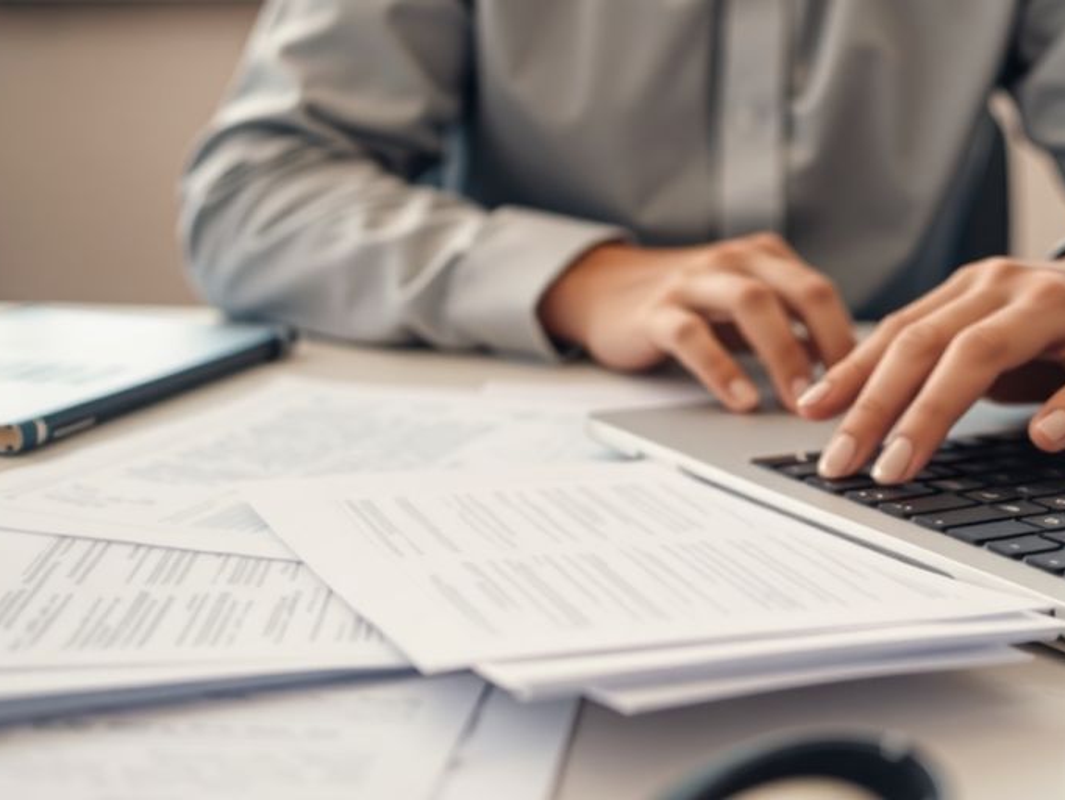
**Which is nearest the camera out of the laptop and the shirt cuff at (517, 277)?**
the laptop

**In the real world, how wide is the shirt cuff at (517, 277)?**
7.8 cm

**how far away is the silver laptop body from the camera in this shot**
58.6 cm

